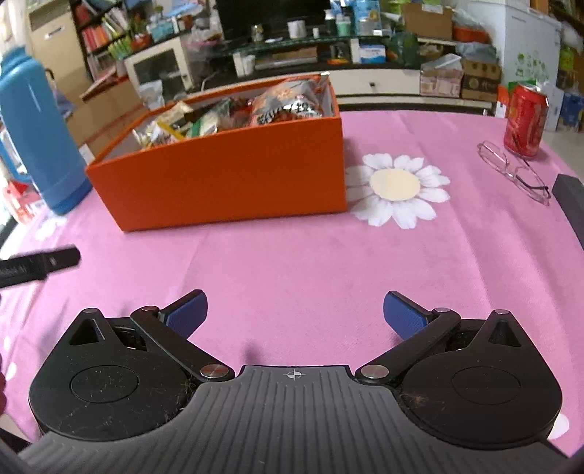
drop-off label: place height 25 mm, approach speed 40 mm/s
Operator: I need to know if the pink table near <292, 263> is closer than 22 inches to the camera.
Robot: Yes.
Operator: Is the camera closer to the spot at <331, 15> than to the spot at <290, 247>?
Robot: No.
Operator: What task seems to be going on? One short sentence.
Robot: The gripper seems to be about to pick up or place something at the table, but it isn't holding anything yet.
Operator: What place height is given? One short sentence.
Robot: The place height is 25 mm.
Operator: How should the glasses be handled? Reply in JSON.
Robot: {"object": "glasses", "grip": "gentle, by the frame", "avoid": "pressing on the lenses or bending the arms"}
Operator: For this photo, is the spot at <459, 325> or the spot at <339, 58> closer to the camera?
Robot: The spot at <459, 325>.
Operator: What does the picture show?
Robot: A black gripper with blue-tipped fingers faces a table with a pink flowered cloth, holding an orange-brown box of wrapped items, a blue bottle, a red can and a pair of glasses, with cluttered shelves behind.
